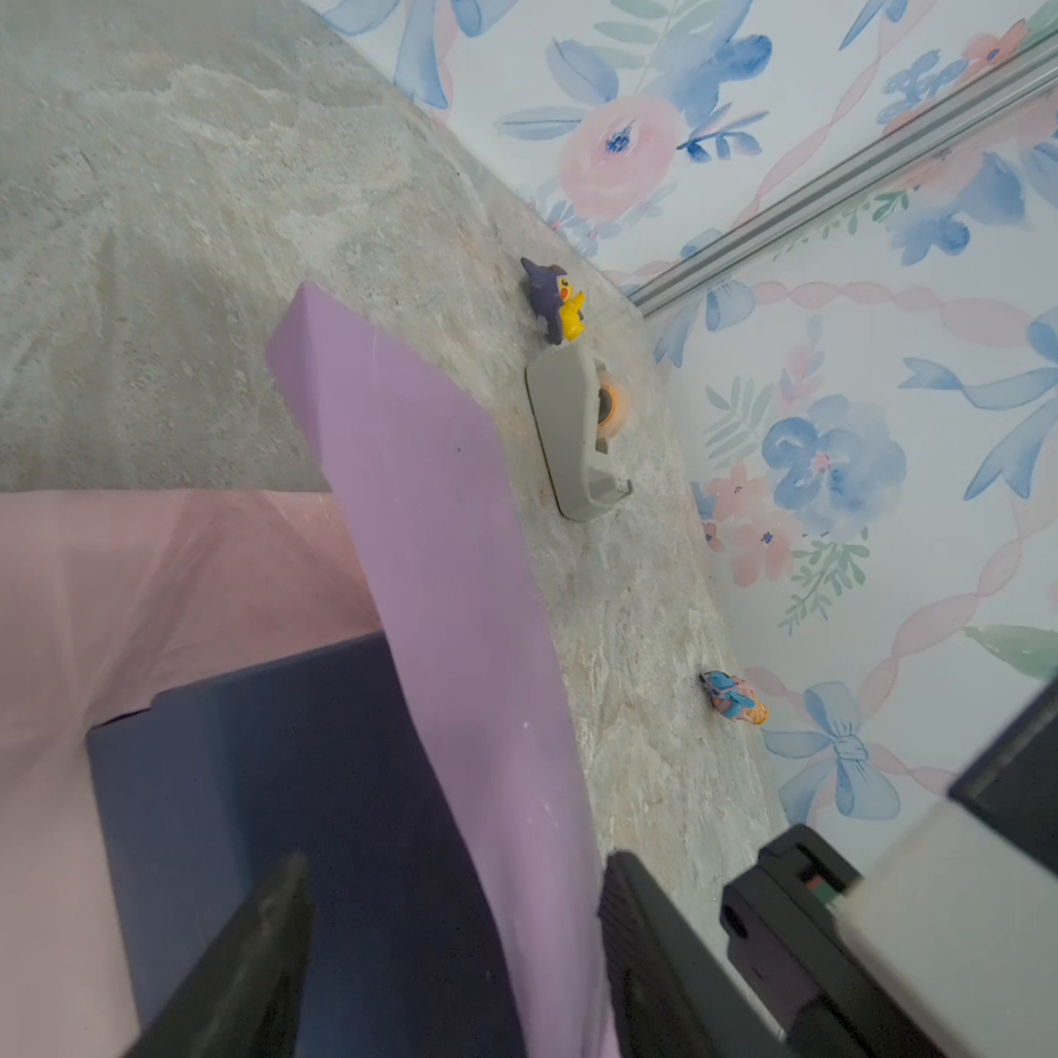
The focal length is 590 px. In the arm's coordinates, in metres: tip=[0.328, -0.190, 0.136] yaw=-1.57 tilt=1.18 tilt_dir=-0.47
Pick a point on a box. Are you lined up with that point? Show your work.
Box: at (272, 779)
Going straight down, the gripper lands at: (190, 889)
Error right in the image ≈ -0.003 m
Error up in the image ≈ 0.020 m
Image right, in the arm's axes = (cos(yaw), sin(yaw)) = (cos(-1.57), sin(-1.57)) = (0.001, -1.000)
Image up, in the arm's axes = (-sin(yaw), cos(yaw)) = (1.000, 0.001)
Move = error right × image right + error up × image up = -0.003 × (0.001, -1.000) + 0.020 × (1.000, 0.001) = (0.020, 0.003) m
New position = tip + move = (0.328, -0.190) + (0.020, 0.003) = (0.348, -0.187) m
Length of the move = √(0.020² + 0.003²) = 0.02022 m
Lined up (within 0.02 m)? 0.02022 ≥ 0.02, so no
